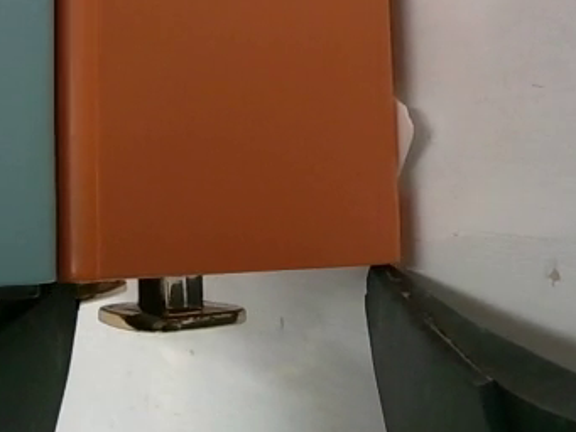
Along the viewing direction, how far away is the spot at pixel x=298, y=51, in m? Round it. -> 0.13 m
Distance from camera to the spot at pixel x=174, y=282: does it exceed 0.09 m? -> yes
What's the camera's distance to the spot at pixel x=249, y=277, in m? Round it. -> 0.20 m
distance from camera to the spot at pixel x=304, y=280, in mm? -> 178 mm
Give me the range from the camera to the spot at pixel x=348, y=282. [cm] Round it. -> 16 cm
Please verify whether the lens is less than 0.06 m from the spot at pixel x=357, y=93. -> no
